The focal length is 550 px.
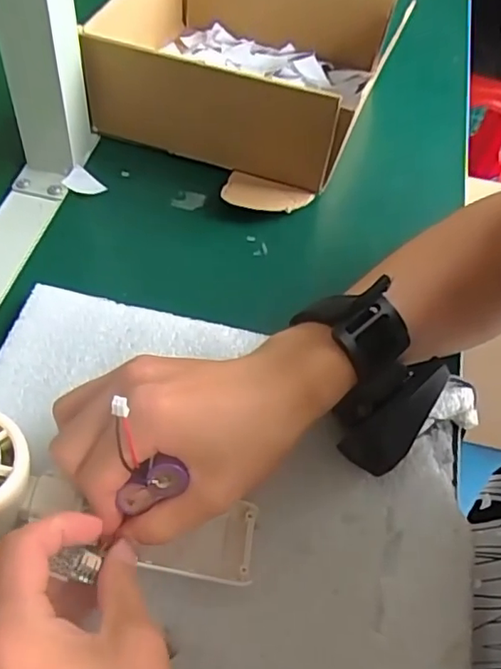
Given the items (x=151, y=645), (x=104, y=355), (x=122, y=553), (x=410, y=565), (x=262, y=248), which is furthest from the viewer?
(x=262, y=248)

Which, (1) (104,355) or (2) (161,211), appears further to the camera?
(2) (161,211)

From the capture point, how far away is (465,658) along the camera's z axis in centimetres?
24.3

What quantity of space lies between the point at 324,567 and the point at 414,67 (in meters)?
0.497

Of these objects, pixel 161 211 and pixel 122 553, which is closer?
pixel 122 553

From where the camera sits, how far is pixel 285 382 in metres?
0.255

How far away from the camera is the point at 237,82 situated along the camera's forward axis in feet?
1.368

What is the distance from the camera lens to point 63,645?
16.2 centimetres

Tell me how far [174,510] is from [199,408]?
47 millimetres

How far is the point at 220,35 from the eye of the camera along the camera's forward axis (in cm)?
57.9

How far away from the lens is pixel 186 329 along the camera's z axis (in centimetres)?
34.8

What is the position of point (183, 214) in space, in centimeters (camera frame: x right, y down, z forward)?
(-5.3, -8.7, 44.2)

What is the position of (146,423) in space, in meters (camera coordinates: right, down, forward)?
(-0.042, 0.036, 0.219)

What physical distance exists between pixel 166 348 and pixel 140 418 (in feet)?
0.404

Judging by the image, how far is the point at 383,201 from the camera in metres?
0.472

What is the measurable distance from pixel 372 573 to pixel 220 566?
0.078 m

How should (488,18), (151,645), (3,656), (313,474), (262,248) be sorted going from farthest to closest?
(488,18) > (262,248) > (313,474) > (151,645) > (3,656)

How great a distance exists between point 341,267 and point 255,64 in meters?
0.246

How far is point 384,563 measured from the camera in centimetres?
26.9

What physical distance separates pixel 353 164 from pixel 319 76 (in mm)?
120

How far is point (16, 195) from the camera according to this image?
0.429 metres

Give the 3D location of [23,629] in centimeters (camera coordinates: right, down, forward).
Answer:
(-7.3, 9.4, 15.9)
